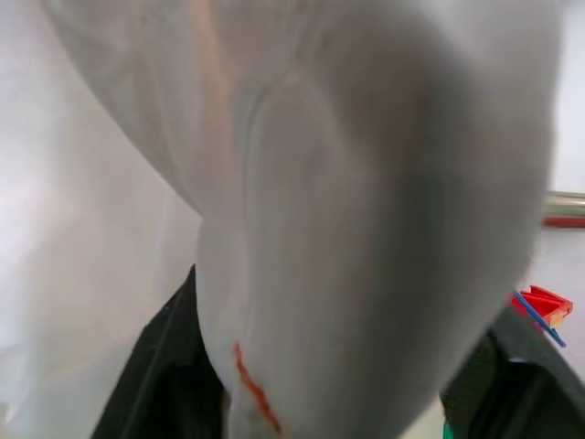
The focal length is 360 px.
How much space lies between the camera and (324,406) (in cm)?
6.7

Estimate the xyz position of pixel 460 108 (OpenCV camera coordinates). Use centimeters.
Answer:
(3.3, -2.1, 6.9)

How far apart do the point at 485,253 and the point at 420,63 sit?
0.132 feet

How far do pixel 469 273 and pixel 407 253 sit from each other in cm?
1.5

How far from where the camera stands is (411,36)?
0.074 m

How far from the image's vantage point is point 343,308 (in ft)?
0.223

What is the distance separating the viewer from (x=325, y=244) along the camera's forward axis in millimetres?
72

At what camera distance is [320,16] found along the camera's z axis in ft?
0.268

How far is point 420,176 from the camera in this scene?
0.068 metres

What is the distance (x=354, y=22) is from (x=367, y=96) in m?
0.018

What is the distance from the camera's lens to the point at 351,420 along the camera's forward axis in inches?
2.61

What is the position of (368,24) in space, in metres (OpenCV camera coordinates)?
(0.017, -0.042, 0.077)

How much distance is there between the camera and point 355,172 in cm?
7.2

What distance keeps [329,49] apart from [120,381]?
0.257 ft

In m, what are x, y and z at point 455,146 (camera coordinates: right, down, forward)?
(0.031, -0.014, 0.068)

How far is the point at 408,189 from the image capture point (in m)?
0.068

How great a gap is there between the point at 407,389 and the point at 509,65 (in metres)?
0.091
